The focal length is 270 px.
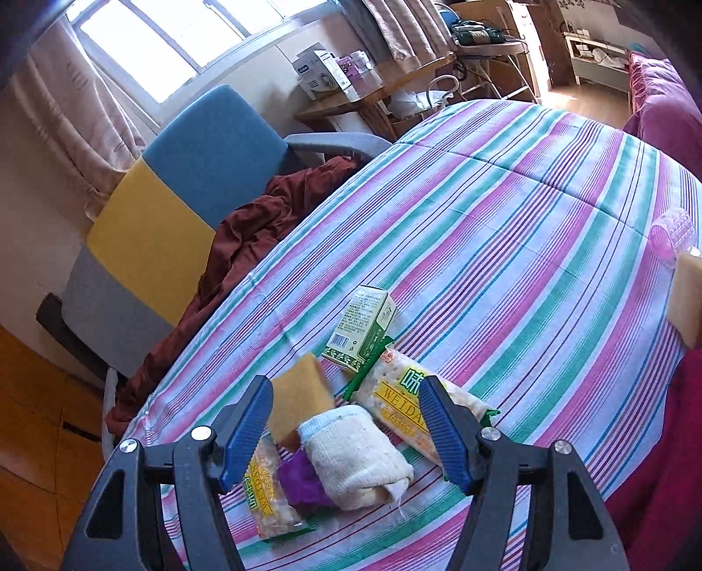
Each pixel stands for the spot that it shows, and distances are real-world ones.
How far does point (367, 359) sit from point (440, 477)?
108 millimetres

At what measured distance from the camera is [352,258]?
0.992ft

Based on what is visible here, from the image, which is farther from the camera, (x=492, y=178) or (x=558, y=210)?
(x=492, y=178)

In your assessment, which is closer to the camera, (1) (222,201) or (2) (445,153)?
(2) (445,153)

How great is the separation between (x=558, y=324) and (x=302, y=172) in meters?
0.579

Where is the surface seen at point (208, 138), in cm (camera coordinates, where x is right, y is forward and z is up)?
(-43.7, 65.5, 53.8)

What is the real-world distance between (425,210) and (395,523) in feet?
0.989

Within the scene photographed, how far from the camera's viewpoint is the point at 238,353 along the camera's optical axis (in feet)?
1.060

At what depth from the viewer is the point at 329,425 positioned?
0.551 feet

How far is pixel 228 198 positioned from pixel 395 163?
615 mm

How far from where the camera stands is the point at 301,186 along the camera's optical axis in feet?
1.797

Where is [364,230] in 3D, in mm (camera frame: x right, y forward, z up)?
(24, 316, 92)

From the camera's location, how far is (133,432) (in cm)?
38.8

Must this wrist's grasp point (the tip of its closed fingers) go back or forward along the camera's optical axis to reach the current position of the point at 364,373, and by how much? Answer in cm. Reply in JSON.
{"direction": "forward", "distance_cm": 7.9}

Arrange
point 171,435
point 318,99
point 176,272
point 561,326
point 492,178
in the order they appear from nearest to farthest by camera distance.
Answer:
point 561,326, point 492,178, point 171,435, point 176,272, point 318,99

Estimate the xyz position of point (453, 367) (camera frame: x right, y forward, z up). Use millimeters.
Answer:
(80, 185, -45)

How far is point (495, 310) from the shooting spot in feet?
0.616

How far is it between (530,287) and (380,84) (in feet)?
2.657

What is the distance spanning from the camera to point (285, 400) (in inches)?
8.14

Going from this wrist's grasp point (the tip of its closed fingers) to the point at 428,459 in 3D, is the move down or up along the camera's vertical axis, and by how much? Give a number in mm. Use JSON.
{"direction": "down", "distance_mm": 69}

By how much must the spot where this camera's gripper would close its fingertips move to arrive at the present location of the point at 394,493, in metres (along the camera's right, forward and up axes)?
(0.029, 0.005, -0.077)

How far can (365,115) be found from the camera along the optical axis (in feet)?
2.138

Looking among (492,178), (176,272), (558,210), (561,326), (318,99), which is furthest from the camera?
(318,99)

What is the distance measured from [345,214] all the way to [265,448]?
0.985 feet

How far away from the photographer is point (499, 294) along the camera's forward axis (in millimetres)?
191

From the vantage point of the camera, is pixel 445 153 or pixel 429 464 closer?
pixel 429 464

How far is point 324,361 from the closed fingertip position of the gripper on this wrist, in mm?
124
